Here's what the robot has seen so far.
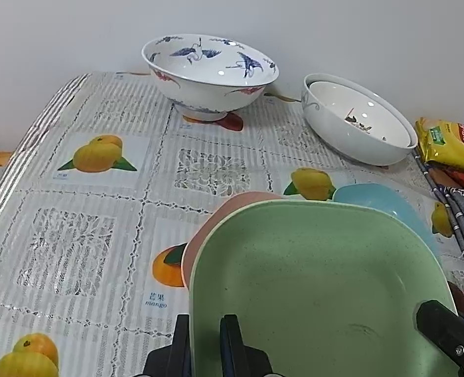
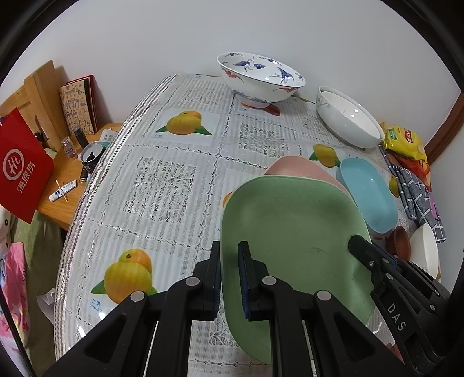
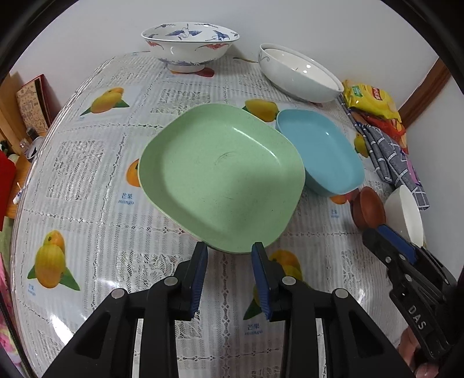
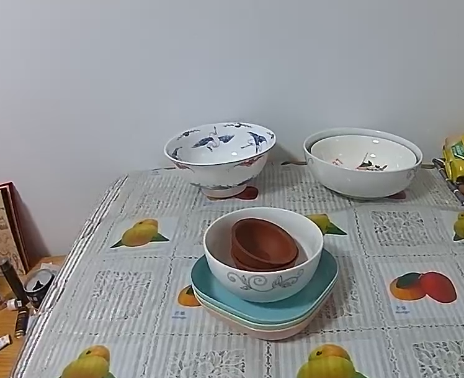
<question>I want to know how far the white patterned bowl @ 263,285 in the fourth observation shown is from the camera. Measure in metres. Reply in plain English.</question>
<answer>The white patterned bowl @ 263,285 in the fourth observation shown is at a depth of 0.343 meters.</answer>
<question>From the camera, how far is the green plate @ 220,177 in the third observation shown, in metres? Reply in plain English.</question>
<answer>The green plate @ 220,177 in the third observation shown appears at a camera distance of 0.178 meters.</answer>
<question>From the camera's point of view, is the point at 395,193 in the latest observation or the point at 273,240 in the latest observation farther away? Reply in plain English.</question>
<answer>Measured from the camera, the farther of the point at 273,240 in the latest observation and the point at 395,193 in the latest observation is the point at 395,193 in the latest observation.</answer>
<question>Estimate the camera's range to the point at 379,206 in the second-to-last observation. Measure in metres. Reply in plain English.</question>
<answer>From where the picture was taken, the point at 379,206 in the second-to-last observation is about 0.203 meters away.</answer>
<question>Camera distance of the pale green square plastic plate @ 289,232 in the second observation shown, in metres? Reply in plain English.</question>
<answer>The pale green square plastic plate @ 289,232 in the second observation shown appears at a camera distance of 0.145 meters.</answer>
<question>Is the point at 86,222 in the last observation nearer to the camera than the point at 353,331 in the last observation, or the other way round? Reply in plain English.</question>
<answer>Comparing how far the point at 353,331 in the last observation and the point at 86,222 in the last observation are from the camera, the nearer is the point at 353,331 in the last observation.</answer>
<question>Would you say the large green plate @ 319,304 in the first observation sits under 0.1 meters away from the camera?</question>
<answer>no</answer>
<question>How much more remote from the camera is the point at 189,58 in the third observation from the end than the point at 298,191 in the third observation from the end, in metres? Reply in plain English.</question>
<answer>Compared with the point at 298,191 in the third observation from the end, the point at 189,58 in the third observation from the end is farther from the lens by 0.186 meters.</answer>
